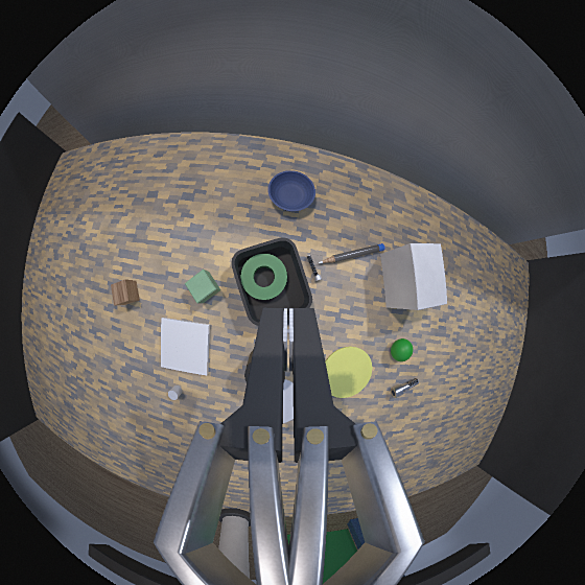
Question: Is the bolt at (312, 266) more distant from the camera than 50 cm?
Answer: no

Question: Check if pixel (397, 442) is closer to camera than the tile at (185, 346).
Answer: no

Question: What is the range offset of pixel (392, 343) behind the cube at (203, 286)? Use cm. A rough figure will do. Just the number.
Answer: 7

